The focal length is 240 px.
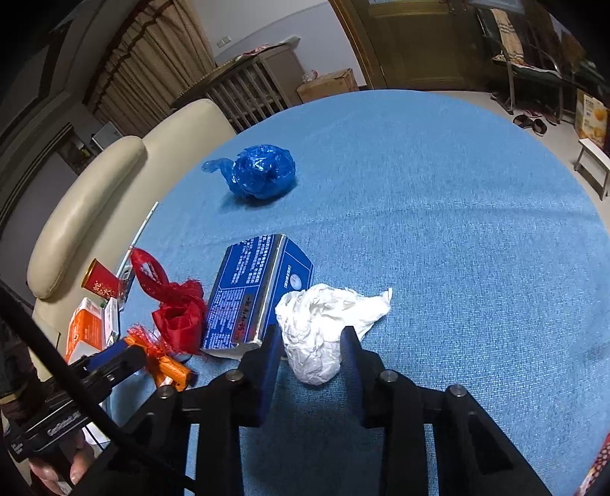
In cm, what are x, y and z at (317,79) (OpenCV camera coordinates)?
(7.3, -172.7, 162.8)

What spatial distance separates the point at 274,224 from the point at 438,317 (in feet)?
0.606

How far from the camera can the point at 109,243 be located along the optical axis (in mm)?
445

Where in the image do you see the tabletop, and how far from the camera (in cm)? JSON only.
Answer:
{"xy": [458, 229], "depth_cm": 15.4}

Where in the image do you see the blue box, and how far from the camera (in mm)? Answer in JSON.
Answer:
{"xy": [252, 294], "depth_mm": 151}

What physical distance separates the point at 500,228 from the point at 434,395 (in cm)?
14.7

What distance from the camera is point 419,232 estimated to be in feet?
0.552

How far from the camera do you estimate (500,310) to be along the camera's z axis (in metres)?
0.111

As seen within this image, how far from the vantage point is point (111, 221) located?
445 millimetres

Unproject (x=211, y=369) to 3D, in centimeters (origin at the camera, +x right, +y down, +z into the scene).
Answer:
(-8.5, 8.8, 18.0)

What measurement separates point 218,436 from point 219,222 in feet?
0.970

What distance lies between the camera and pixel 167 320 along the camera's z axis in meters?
0.135

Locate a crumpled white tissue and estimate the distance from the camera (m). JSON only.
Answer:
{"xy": [324, 328], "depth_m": 0.125}

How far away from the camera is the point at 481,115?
21.5 centimetres

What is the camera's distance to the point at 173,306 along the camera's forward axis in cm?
14.6

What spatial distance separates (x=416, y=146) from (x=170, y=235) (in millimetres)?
412

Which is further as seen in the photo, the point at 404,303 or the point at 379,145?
the point at 379,145

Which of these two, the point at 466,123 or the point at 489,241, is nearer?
the point at 489,241

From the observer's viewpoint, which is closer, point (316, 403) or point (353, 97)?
point (316, 403)

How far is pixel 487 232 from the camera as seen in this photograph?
0.141 meters
